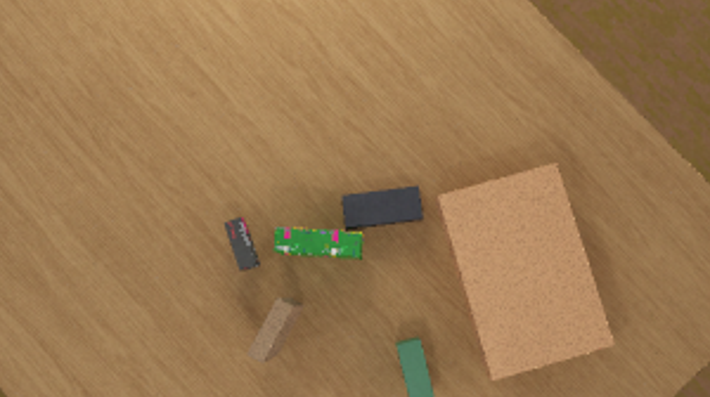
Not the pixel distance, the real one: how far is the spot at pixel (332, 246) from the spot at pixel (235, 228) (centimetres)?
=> 14.6
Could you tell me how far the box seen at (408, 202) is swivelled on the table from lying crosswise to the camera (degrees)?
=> 7
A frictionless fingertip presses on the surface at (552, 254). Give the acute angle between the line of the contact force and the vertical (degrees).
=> 0
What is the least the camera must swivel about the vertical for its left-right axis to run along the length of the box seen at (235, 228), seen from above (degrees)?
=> 70
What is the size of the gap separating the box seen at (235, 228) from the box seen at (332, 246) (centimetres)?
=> 3.3
